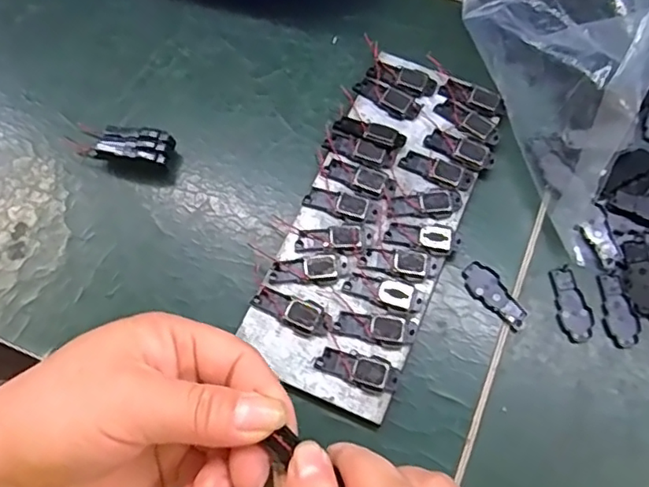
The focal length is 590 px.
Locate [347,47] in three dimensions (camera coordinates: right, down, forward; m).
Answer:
(0.014, -0.119, 0.357)

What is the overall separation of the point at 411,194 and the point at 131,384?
171mm

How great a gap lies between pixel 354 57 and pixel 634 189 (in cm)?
17.7

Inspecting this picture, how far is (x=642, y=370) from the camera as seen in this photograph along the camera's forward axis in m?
0.286

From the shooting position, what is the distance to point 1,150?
329mm

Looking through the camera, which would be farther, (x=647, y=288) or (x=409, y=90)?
(x=409, y=90)

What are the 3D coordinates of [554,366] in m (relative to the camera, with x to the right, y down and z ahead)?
(0.112, 0.060, 0.286)

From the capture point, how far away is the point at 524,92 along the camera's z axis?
34.1cm

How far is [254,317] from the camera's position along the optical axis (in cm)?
28.8

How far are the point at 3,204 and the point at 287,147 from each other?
154 mm

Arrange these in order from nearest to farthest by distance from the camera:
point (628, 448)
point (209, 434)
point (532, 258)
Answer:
point (209, 434), point (628, 448), point (532, 258)

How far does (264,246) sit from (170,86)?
11.7cm

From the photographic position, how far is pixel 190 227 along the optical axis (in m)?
0.310

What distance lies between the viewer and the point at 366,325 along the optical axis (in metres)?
0.284

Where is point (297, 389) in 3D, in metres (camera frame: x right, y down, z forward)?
(-0.013, 0.068, 0.276)

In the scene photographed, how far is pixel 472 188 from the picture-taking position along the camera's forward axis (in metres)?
0.318

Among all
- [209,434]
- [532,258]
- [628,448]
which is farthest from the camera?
[532,258]

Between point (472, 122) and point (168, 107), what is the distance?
0.565 ft

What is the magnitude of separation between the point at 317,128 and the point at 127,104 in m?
0.111

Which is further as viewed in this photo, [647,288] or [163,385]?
[647,288]

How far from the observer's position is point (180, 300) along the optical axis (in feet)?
0.968

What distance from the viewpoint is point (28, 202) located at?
1.037ft

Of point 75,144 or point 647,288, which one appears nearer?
point 647,288
